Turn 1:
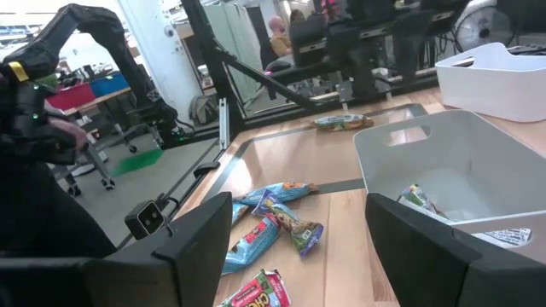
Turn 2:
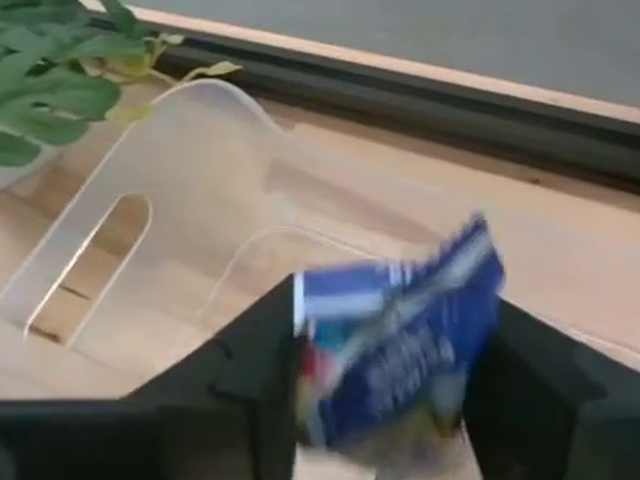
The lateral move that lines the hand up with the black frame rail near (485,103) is 6.1 centimetres right.
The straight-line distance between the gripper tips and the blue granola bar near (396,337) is 3.3 centimetres.
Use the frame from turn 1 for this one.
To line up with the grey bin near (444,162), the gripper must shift right.
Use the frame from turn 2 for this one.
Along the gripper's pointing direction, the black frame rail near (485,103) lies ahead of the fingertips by 13.7 centimetres.
